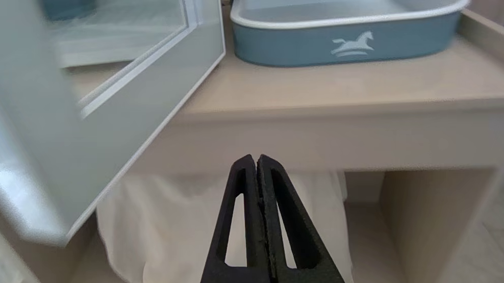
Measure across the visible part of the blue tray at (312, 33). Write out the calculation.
Real size ≈ 31.6 cm
Edge pixels: (233, 33), (454, 33)
Size in pixels = 454 − 233 = 221 px
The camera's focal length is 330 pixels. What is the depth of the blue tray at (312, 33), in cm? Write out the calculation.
Depth = focal length × real size / size in pixels = 330 × 31.6 / 221 = 47.2 cm
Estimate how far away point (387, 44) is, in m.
0.454
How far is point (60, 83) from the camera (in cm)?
20.7
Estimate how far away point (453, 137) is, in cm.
41.3
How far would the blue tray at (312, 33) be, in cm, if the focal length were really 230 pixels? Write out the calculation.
Depth = focal length × real size / size in pixels = 230 × 31.6 / 221 = 32.9 cm
